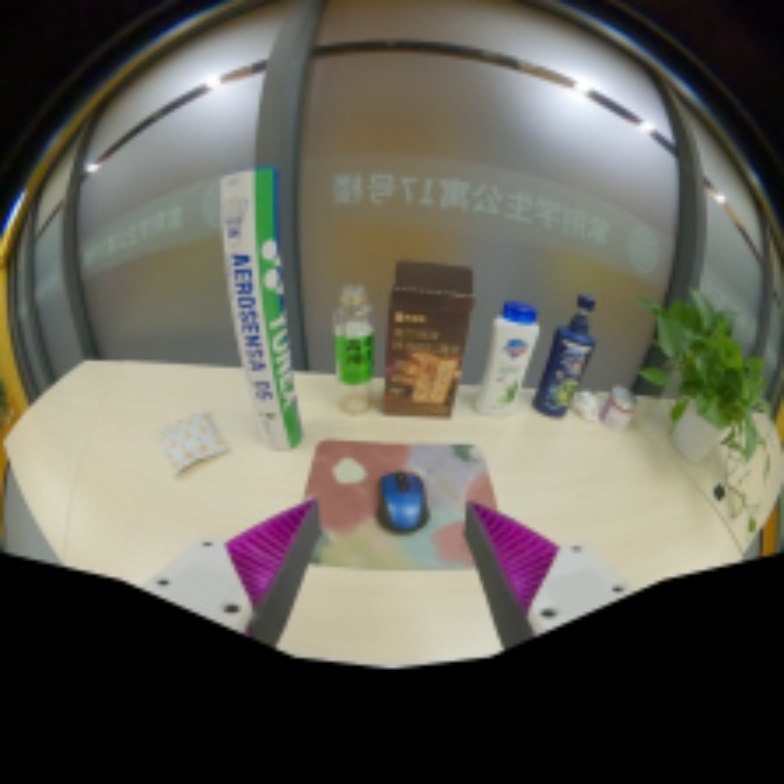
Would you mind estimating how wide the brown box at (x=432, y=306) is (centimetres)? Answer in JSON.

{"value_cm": 10.8}

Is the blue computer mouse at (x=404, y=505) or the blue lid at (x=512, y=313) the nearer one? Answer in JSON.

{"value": "blue computer mouse"}

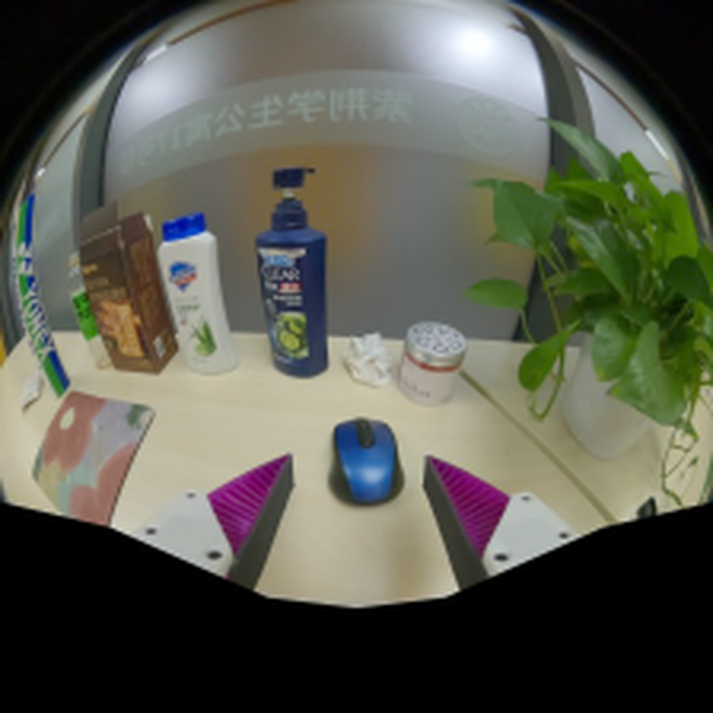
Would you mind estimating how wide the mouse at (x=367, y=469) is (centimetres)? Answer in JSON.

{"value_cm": 5.0}

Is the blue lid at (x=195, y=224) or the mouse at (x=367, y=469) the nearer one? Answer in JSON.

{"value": "mouse"}

